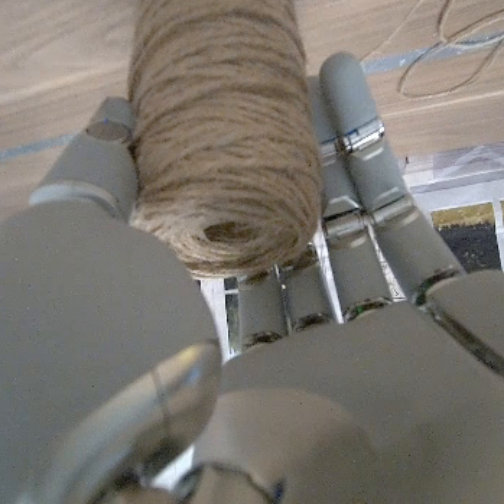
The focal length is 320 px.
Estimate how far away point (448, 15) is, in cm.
21.3
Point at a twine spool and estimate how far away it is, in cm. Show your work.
Pixel: (226, 143)
Opposite edges: (136, 132), (310, 126)
Apparent size = √((310 - 136)² + (132 - 126)²) = 174 px
Actual size ≈ 5.2 cm
Distance = focal length × actual size / apparent size = 320 × 5.2 / 174 = 9.6 cm
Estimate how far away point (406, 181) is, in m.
0.499
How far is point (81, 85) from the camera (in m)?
0.251
